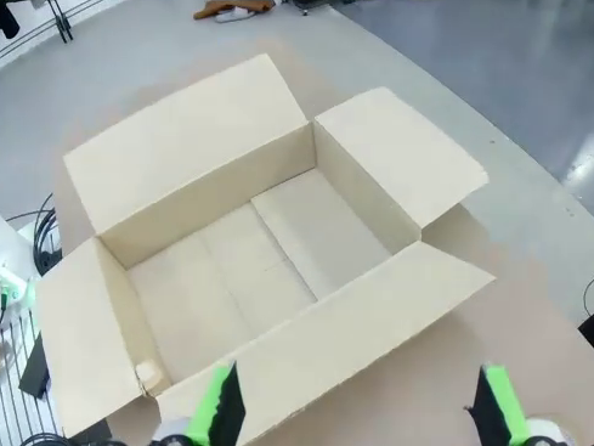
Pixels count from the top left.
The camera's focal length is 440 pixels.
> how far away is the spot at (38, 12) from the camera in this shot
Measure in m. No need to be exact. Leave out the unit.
3.08
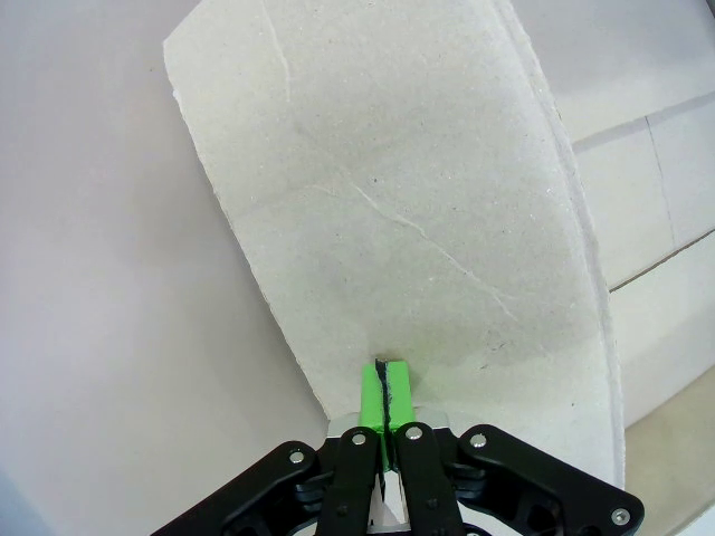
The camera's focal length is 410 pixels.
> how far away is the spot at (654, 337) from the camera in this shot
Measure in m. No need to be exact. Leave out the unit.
0.23
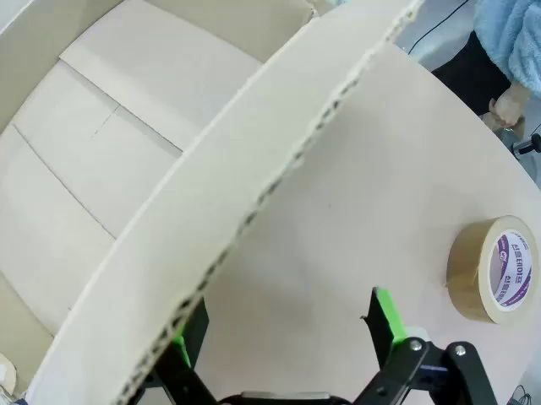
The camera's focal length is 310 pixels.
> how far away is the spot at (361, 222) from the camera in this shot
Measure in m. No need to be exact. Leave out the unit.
0.27
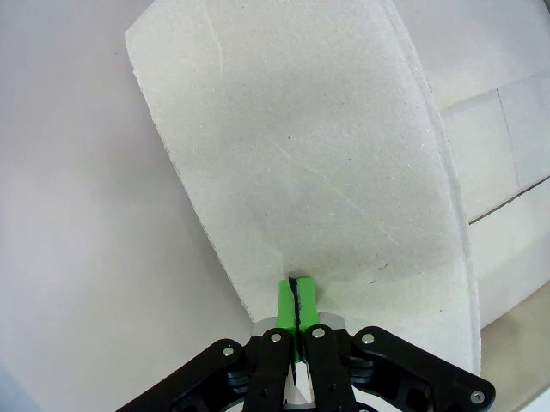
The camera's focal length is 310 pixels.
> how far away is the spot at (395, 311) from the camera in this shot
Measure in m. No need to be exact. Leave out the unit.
0.14
